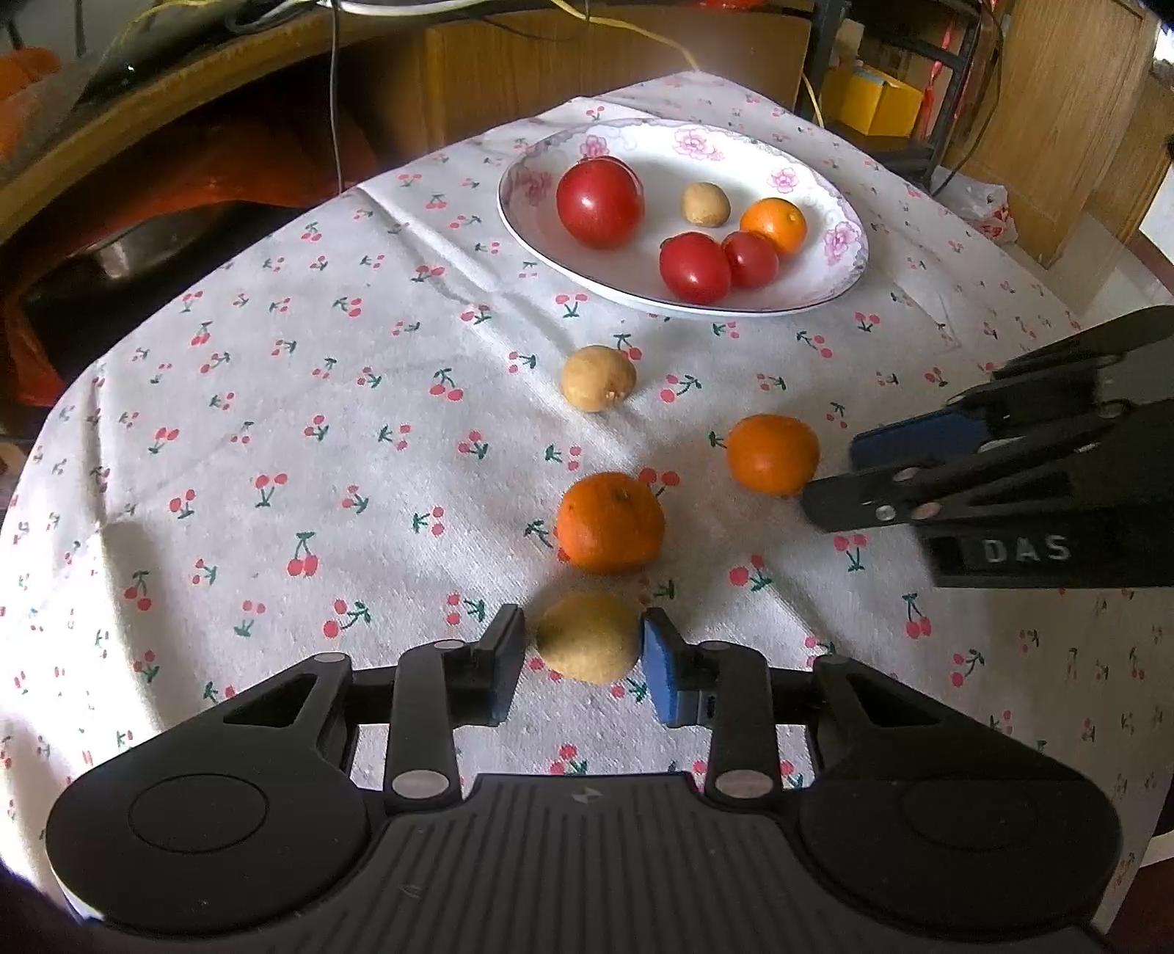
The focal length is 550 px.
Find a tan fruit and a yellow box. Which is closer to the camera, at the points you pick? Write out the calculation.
Tan fruit: at (587, 637), depth ≈ 13.7 cm
Yellow box: at (869, 100), depth ≈ 68.7 cm
Comparison: 13.7 < 68.7
Closer to the camera: tan fruit
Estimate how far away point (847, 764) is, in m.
0.061
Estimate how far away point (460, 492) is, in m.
0.188
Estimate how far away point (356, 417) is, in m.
0.203
